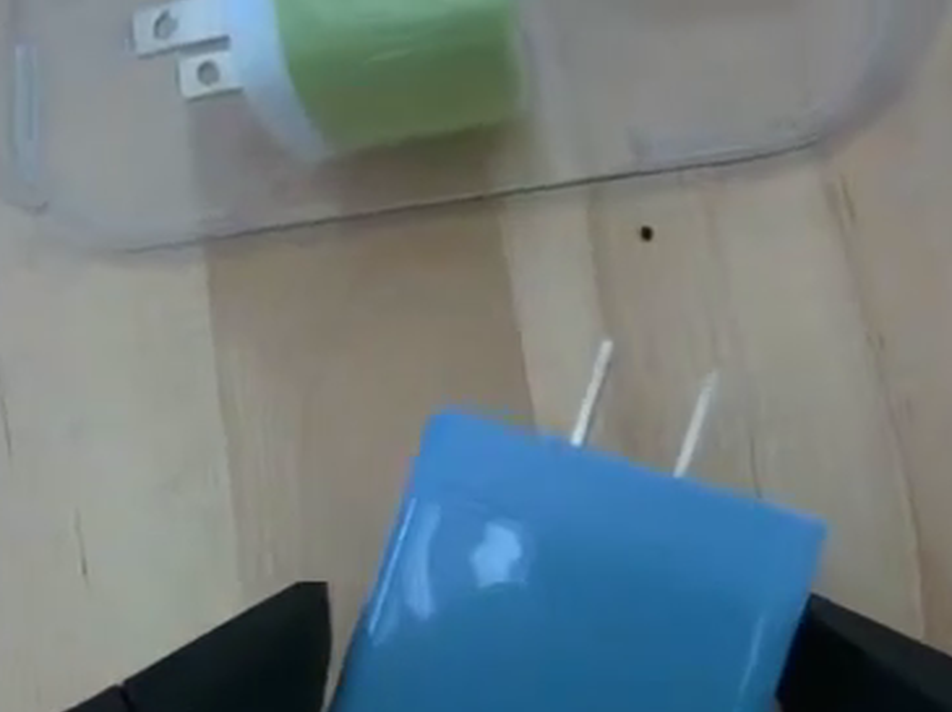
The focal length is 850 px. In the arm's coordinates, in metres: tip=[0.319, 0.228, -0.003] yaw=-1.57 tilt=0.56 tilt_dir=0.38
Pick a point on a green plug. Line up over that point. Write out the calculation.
Green plug: at (384, 58)
Spot straight below the gripper: (547, 622)
Error right in the picture ~ -0.016 m
Error up in the picture ~ 0.068 m
Picture right, in the arm's axes = (cos(yaw), sin(yaw)) = (cos(-1.57), sin(-1.57)) = (0.001, -1.000)
Picture up, in the arm's axes = (-sin(yaw), cos(yaw)) = (1.000, 0.001)
Move = error right * picture right + error up * picture up = -0.016 * (0.001, -1.000) + 0.068 * (1.000, 0.001) = (0.068, 0.016) m
Target = tip + move = (0.319, 0.228) + (0.068, 0.016) = (0.387, 0.244) m
Distance to move = sqrt(0.068**2 + 0.016**2) = 0.070 m
Lined up to begin with (within 0.02 m)? 0.070 >= 0.02, so no
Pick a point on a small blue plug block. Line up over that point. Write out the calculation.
Small blue plug block: at (538, 679)
Spot straight below the gripper: (547, 622)
Error right in the picture ~ 0.003 m
Error up in the picture ~ -0.005 m
Picture right, in the arm's axes = (cos(yaw), sin(yaw)) = (cos(-1.57), sin(-1.57)) = (0.001, -1.000)
Picture up, in the arm's axes = (-sin(yaw), cos(yaw)) = (1.000, 0.001)
Move = error right * picture right + error up * picture up = 0.003 * (0.001, -1.000) + (-0.005) * (1.000, 0.001) = (-0.005, -0.003) m
Target = tip + move = (0.319, 0.228) + (-0.005, -0.003) = (0.314, 0.225) m
Distance to move = sqrt((-0.005)**2 + (-0.003)**2) = 0.006 m
Lined up to begin with (within 0.02 m)? 0.006 < 0.02, so yes
